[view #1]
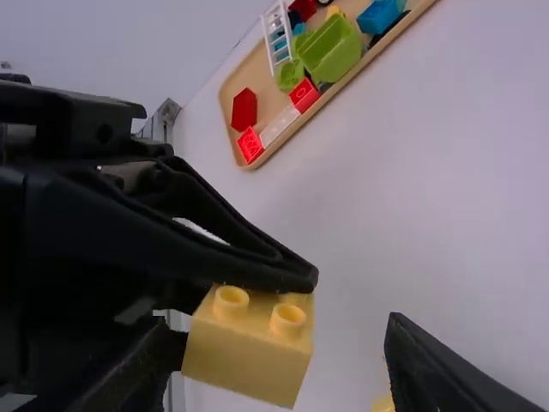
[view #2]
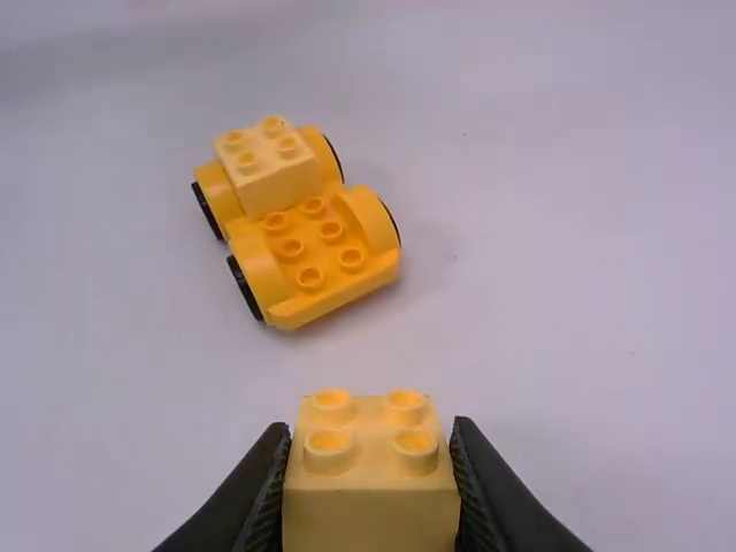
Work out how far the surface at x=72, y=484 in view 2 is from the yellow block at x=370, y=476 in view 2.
Roughly 11.7 centimetres
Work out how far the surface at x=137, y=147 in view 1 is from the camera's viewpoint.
Roughly 12.8 centimetres
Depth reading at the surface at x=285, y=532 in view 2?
Roughly 7.9 centimetres
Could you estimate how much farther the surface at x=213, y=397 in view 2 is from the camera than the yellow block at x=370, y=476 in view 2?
Roughly 7.7 centimetres
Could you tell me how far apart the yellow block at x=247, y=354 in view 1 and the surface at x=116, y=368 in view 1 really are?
Roughly 3.1 centimetres
